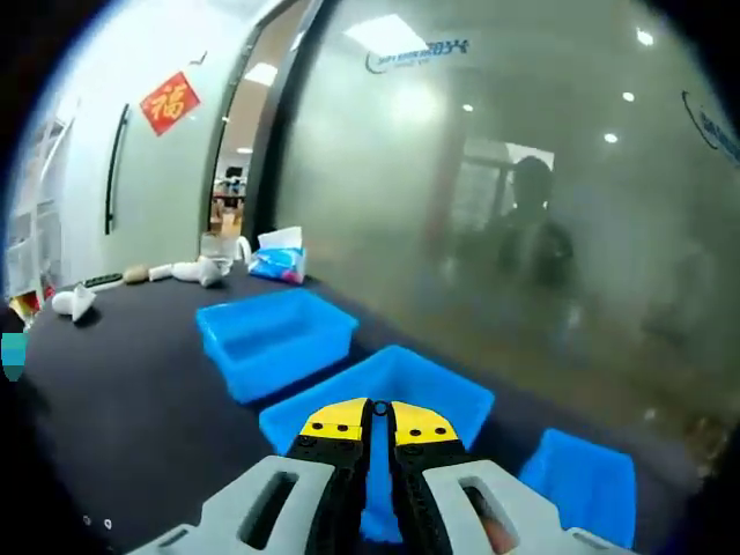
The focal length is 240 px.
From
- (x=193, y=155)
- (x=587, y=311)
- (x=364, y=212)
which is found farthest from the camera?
(x=193, y=155)

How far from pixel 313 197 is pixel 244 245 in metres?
0.217

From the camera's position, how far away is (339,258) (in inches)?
20.11

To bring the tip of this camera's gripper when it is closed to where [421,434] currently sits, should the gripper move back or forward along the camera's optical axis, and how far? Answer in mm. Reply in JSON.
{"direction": "back", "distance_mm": 52}

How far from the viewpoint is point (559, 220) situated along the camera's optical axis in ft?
0.816

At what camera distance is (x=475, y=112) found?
0.934ft

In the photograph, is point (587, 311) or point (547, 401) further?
point (547, 401)

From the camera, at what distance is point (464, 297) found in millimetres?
354

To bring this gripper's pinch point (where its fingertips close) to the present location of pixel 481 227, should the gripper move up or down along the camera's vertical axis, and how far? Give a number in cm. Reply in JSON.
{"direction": "up", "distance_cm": 13.8}

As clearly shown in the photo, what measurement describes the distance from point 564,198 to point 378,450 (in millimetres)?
356

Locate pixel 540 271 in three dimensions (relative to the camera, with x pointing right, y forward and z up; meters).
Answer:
(0.212, 0.276, 0.019)

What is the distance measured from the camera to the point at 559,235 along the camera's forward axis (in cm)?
25.2

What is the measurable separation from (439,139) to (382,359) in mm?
333

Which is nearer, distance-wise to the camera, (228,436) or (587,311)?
(228,436)

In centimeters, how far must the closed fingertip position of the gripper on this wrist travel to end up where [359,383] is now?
9.6

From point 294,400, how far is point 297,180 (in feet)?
1.885

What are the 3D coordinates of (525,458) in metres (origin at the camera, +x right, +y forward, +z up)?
(0.147, 0.170, -0.177)

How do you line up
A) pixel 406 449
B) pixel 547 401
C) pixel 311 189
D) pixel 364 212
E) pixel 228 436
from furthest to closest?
1. pixel 311 189
2. pixel 364 212
3. pixel 547 401
4. pixel 228 436
5. pixel 406 449

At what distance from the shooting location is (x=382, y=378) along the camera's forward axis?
23.6 cm

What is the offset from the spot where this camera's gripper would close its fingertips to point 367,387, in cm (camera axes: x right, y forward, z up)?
(-2.5, 9.2, -4.3)

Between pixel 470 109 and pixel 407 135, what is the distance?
120 millimetres

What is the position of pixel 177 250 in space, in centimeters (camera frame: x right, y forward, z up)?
(-130.4, 115.3, 22.4)

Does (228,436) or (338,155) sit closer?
(228,436)

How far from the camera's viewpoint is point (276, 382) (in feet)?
0.686

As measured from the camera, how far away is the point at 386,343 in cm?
35.5

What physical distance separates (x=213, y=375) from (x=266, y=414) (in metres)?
0.128

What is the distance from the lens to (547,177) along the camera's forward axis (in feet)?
0.808
